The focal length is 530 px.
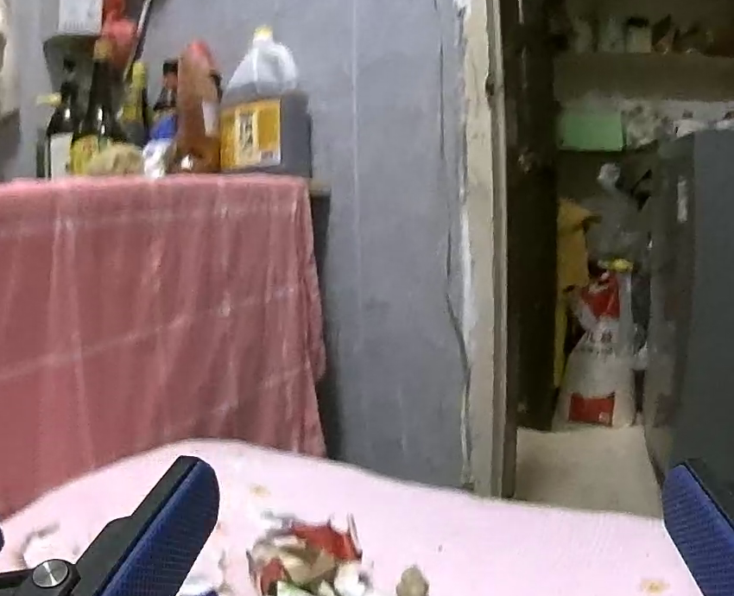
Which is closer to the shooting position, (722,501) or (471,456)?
(722,501)

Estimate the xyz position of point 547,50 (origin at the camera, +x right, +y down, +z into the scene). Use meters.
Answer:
(0.522, -0.751, 1.410)

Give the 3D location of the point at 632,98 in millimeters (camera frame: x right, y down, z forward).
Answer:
(950, -744, 1670)

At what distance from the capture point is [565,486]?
121.9 centimetres

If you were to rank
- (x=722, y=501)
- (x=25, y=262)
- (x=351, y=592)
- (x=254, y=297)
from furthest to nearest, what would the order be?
(x=254, y=297), (x=25, y=262), (x=351, y=592), (x=722, y=501)

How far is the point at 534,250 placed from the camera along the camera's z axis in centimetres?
149.6

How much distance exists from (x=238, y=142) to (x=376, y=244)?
259mm

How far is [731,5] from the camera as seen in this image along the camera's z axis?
1.41 metres

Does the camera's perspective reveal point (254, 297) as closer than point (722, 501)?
No

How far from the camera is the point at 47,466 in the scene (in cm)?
38.1

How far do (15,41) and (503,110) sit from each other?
0.89 metres

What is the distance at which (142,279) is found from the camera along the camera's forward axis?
0.48 m

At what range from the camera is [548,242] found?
1.50m

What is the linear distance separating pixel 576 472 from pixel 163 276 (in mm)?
1185

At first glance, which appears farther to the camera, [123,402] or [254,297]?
[254,297]

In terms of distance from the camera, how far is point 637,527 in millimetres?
285

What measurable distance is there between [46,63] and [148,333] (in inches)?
28.21

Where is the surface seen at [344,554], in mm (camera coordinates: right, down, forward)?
(-14, 131, 249)

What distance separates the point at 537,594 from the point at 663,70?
195.4cm

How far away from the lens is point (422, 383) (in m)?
0.79

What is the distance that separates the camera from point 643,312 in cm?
149.0

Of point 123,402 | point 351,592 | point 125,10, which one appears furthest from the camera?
point 125,10

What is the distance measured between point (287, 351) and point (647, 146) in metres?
1.46
